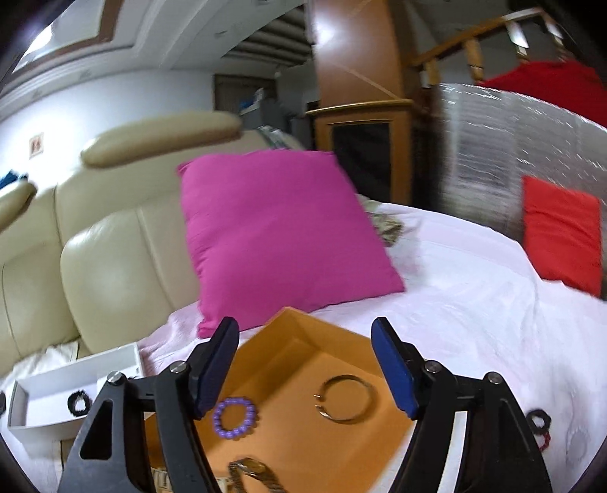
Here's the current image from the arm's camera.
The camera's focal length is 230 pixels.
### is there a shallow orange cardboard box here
yes

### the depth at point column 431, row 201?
857 millimetres

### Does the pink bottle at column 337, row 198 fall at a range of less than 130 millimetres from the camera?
not visible

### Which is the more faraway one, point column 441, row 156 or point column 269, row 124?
point column 269, row 124

